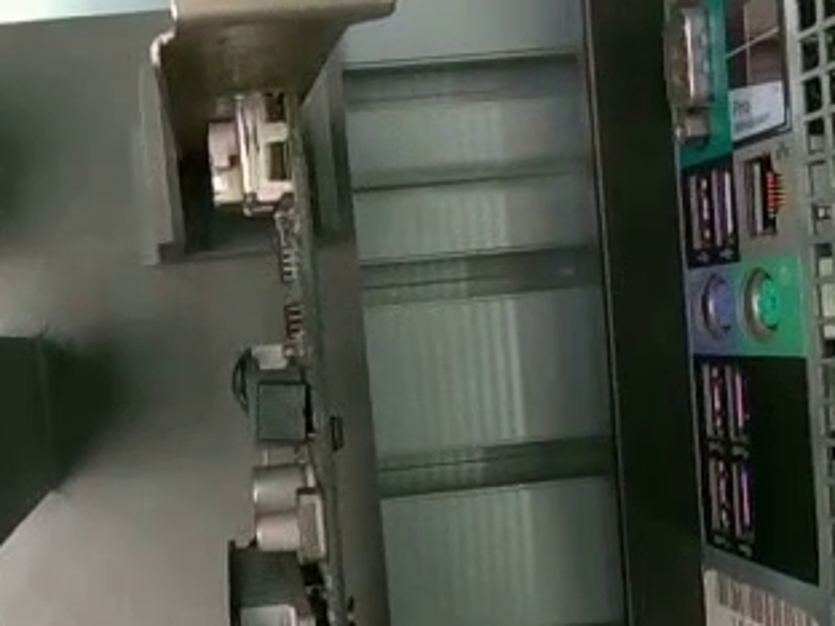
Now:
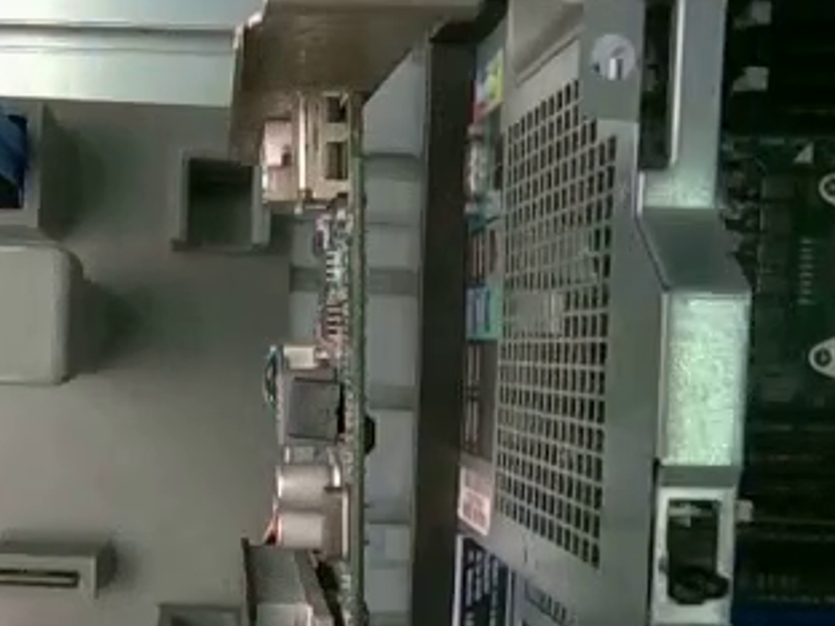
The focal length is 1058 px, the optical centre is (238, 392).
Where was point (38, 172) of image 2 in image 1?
out of view
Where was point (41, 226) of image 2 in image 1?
out of view
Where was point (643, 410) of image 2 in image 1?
out of view
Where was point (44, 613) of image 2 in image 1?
out of view
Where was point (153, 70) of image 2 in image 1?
out of view
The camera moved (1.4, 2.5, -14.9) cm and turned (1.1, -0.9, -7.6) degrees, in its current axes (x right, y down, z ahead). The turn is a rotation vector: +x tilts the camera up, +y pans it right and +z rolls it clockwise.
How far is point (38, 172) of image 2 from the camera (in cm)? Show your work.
Same point in image 1: out of view, so can't triangulate
Depth ≈ 31.8 cm
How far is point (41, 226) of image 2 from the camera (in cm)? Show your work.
Same point in image 1: out of view, so can't triangulate
Depth ≈ 32.4 cm
